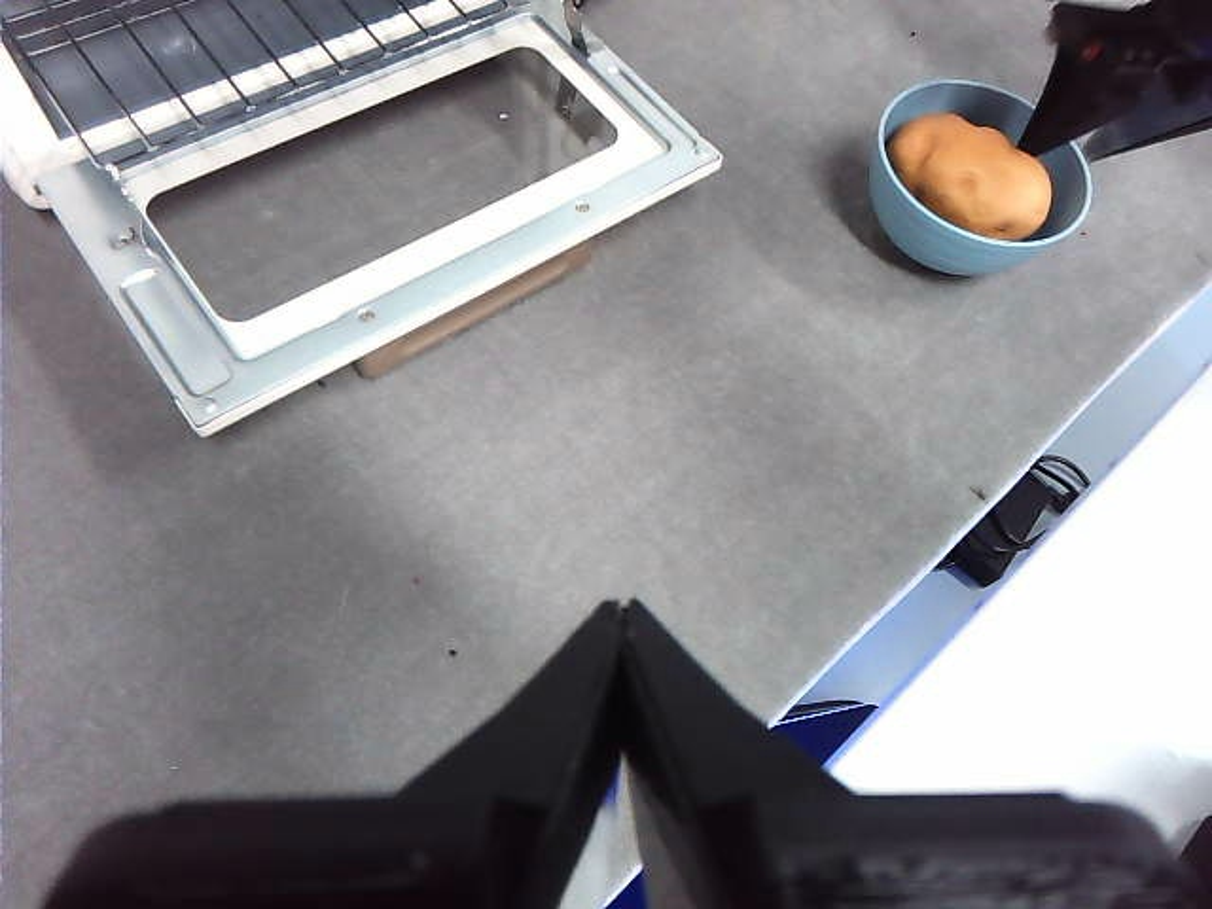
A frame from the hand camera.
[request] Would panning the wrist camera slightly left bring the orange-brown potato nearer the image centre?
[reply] No.
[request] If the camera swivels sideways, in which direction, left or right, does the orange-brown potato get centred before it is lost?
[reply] Right.
